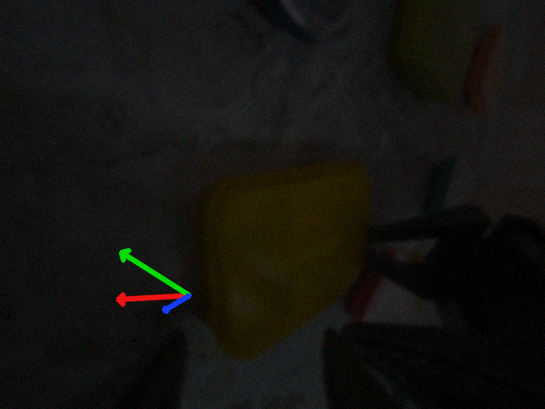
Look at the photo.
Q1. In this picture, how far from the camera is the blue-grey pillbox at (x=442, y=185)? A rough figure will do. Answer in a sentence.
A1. The distance from the camera to the blue-grey pillbox at (x=442, y=185) is 26 centimetres.

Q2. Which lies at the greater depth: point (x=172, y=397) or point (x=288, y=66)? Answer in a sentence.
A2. Between point (x=288, y=66) and point (x=172, y=397), the one that lies farther from the camera is point (x=288, y=66).

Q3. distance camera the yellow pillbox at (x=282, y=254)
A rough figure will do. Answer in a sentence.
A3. The camera is separated from the yellow pillbox at (x=282, y=254) by 9 centimetres.

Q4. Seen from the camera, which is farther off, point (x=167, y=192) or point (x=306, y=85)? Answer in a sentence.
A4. From the camera's viewpoint, the farther of point (x=167, y=192) and point (x=306, y=85) is point (x=306, y=85).

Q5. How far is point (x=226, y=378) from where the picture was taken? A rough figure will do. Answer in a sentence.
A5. Point (x=226, y=378) sits 11 centimetres from the camera.

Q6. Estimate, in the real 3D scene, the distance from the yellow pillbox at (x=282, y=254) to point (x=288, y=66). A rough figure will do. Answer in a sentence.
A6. The yellow pillbox at (x=282, y=254) and point (x=288, y=66) are 8 centimetres apart.

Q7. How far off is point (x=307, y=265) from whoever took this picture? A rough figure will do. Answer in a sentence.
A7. Point (x=307, y=265) appears at a camera distance of 10 centimetres.

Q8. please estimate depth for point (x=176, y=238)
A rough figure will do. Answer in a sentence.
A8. Looking through the camera, point (x=176, y=238) is about 8 centimetres away.

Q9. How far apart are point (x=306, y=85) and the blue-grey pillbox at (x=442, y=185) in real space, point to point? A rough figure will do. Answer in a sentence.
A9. Measured point to point, point (x=306, y=85) and the blue-grey pillbox at (x=442, y=185) are 22 centimetres apart.

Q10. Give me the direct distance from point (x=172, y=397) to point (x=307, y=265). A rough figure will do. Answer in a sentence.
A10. Point (x=172, y=397) and point (x=307, y=265) are 7 centimetres apart.

